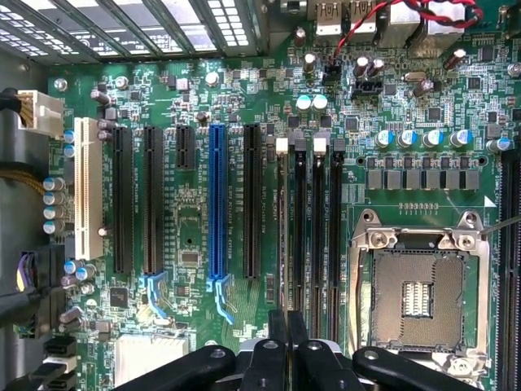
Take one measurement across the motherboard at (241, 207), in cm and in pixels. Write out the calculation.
Real span: about 27.0 cm
Endpoints: (52, 207), (503, 207)
Span in pixels = 503 - 52 = 451 px
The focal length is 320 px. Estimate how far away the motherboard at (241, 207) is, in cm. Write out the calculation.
Distance from the camera = focal length * real span / span in pixels = 320 * 27.0 / 451 = 19.2 cm
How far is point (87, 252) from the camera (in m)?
0.191
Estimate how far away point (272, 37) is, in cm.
19.0
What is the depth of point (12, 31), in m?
0.164
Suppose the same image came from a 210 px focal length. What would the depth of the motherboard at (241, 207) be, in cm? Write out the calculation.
Distance from the camera = focal length * real span / span in pixels = 210 * 27.0 / 451 = 12.6 cm
